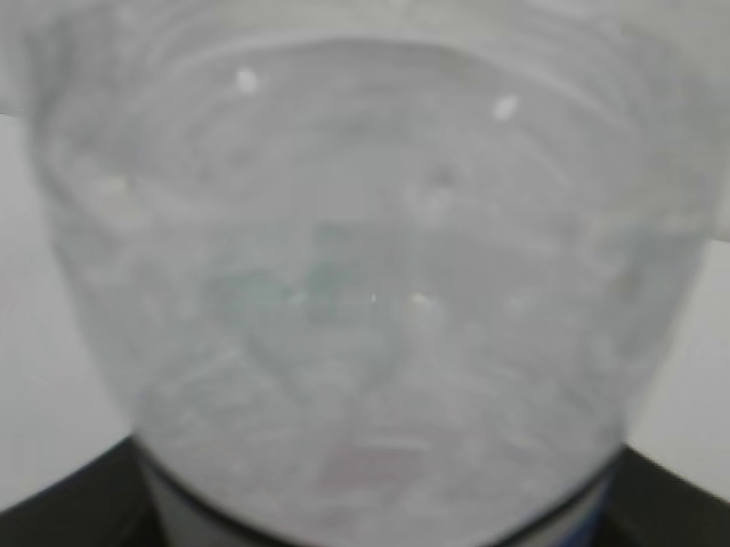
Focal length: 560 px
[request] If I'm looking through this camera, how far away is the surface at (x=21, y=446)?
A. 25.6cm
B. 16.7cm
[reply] A. 25.6cm
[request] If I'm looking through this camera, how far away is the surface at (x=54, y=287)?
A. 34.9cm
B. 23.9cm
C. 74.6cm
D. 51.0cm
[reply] A. 34.9cm
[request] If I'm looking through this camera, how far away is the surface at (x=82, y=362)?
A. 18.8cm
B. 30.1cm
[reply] B. 30.1cm
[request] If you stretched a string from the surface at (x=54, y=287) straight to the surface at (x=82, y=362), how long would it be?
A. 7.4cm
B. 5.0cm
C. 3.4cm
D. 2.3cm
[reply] A. 7.4cm
